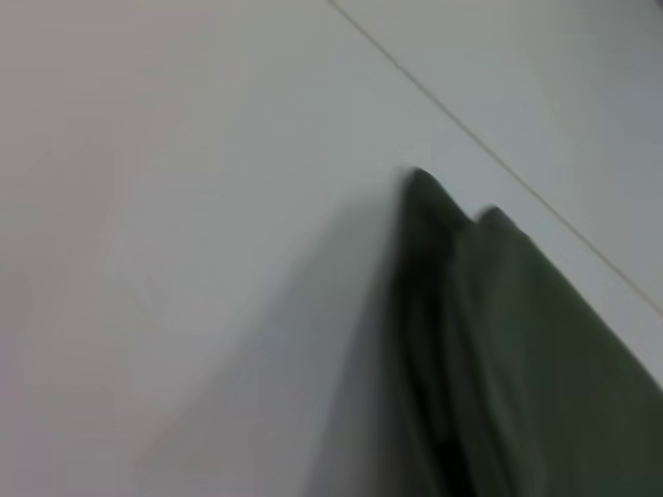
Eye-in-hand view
Estimate how far from the lens point column 178, row 177 is. Report lengths in cm.
22.7 cm
Estimate how far from the lens point column 624, row 292 is. Report lengths in cm.
42.4 cm
Estimate how far from the lens point column 382, row 477 is. Report lengths in cm.
23.3 cm
Estimate how far from the lens point column 91, row 406 is. Report lengths in cm.
17.6 cm
Estimate how far from the lens point column 121, row 114 is. Report lengths in cm.
22.2 cm
